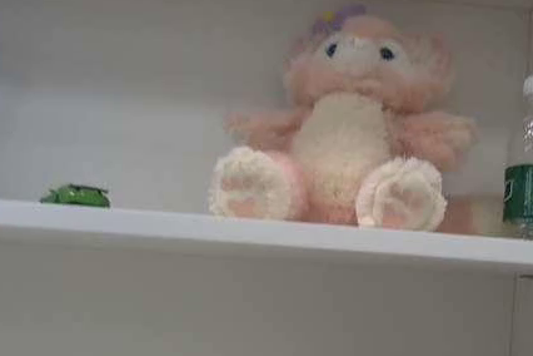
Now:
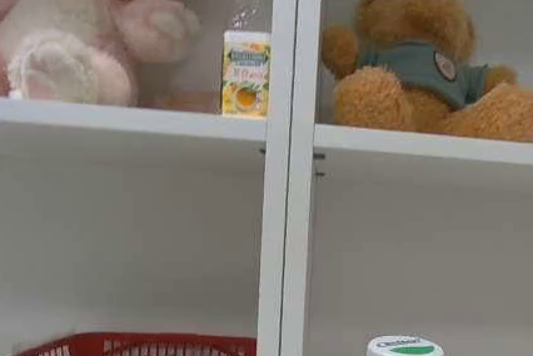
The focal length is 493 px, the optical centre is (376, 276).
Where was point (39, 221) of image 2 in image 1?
[267, 323]
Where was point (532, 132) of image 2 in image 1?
out of view
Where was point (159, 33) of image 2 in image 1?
[452, 148]
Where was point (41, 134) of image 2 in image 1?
[368, 256]
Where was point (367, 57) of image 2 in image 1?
out of view
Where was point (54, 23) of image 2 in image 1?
[355, 140]
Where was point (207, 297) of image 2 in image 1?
out of view
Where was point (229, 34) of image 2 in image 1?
out of view
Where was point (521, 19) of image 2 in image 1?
out of view
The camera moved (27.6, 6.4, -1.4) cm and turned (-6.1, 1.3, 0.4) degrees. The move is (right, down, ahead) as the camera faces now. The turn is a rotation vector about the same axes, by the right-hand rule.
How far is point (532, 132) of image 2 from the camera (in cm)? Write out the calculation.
Match in image 1: out of view, so can't triangulate
Estimated depth ≈ 45.9 cm
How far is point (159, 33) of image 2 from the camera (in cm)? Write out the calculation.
Match in image 1: (452, 148)
Lens distortion: small
With the camera's turn undone = (452, 148) rotated by (6.1, -1.3, -0.4) degrees = (442, 90)
Shift in x = 442 - 159 = 283 px
Pixels from centre = 442 - 376 = 66 px
Depth = (focal length · move right - pixels from centre · move ahead) / shift = (493 · 27.6 - 66 · (-1.4)) / 283 = (13606.8 - (-92.4)) / 283 = 13699.2 / 283 = 48.4 cm
